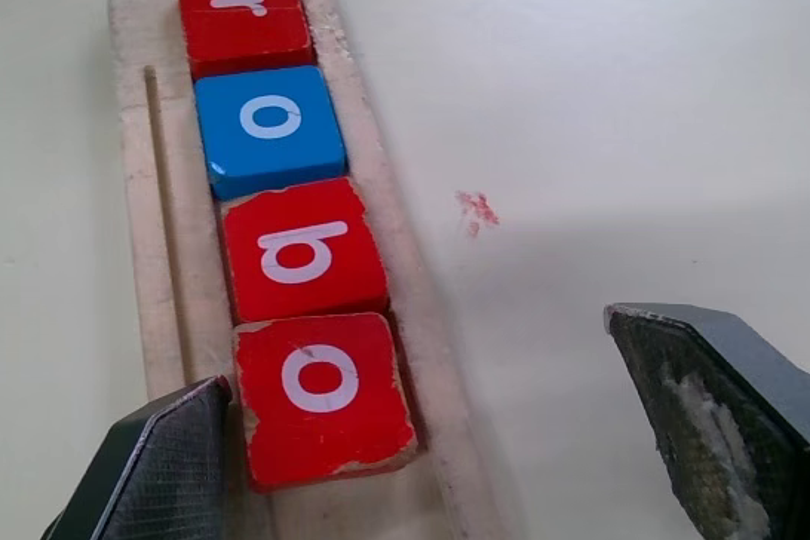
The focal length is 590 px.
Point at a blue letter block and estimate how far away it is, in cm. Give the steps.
Pixel: (270, 134)
Opposite edges: (203, 141), (334, 114)
Span in the image = sqrt((334 - 203)^2 + (141 - 114)^2) = 134 px
Real span ≈ 3.0 cm
Distance from the camera = focal length * real span / span in the image = 590 * 3.0 / 134 = 13.2 cm
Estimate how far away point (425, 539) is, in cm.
10.6
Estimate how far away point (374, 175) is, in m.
0.136
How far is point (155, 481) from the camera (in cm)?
7.3
